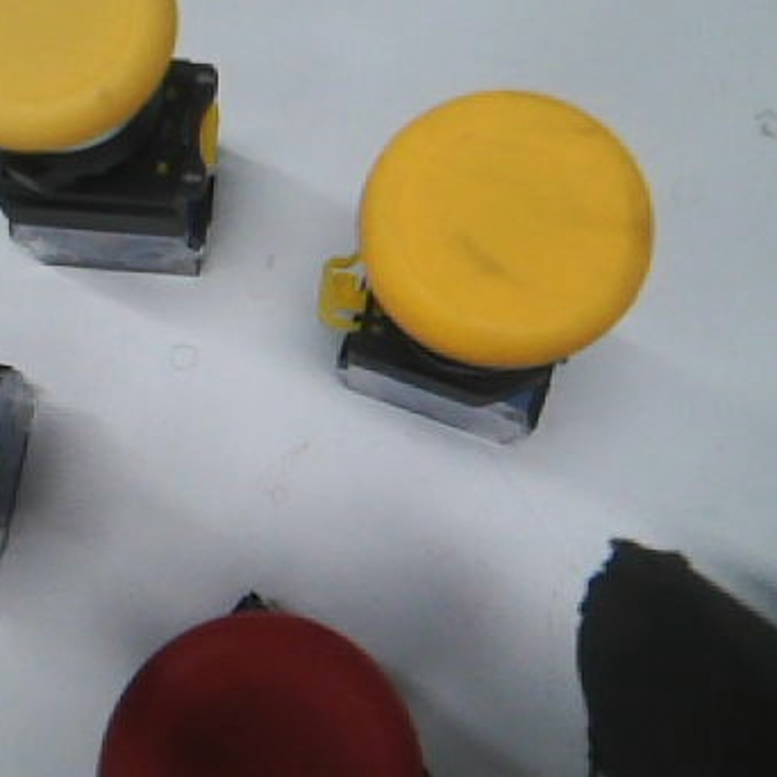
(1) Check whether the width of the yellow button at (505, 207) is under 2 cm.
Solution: no
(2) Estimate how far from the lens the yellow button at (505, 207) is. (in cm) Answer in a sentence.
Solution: In this image, the depth of the yellow button at (505, 207) is roughly 14.5 cm.
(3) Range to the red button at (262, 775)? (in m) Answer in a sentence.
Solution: From the lens, the red button at (262, 775) is about 0.130 m away.
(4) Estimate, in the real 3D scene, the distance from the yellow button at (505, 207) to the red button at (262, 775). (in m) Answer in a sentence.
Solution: The distance of the yellow button at (505, 207) from the red button at (262, 775) is about 0.076 m.
